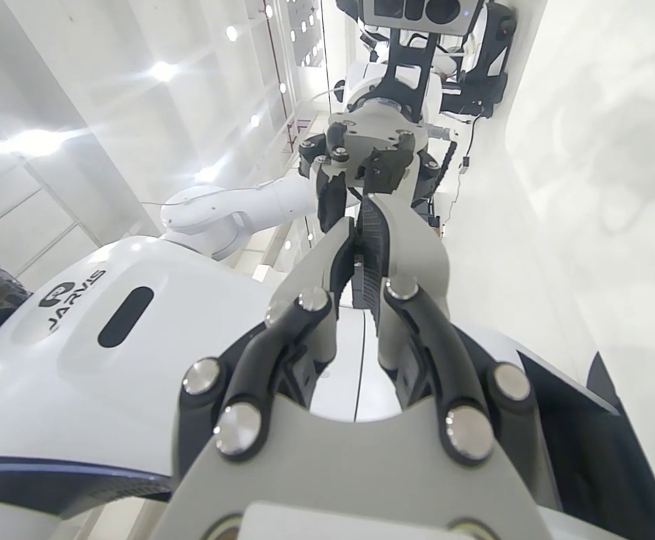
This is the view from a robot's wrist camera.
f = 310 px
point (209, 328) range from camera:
38.9 centimetres
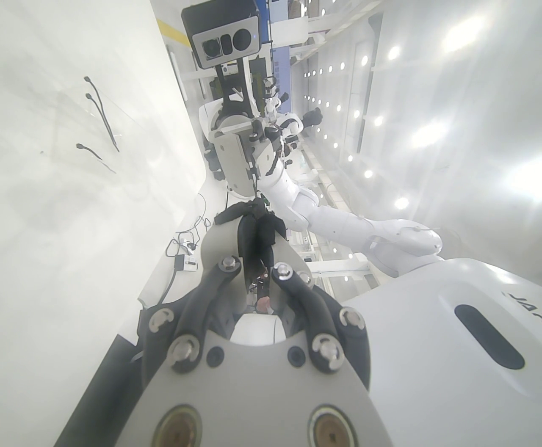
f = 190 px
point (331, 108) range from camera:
599.6 centimetres
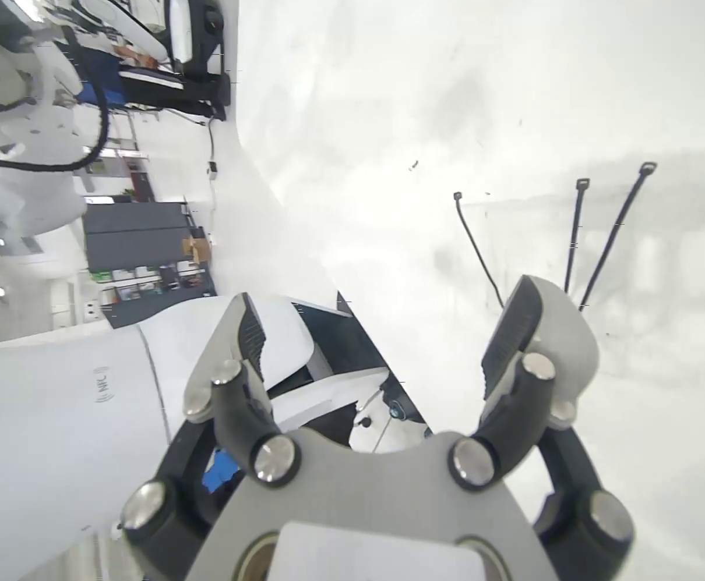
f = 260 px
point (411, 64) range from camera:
19.9 centimetres
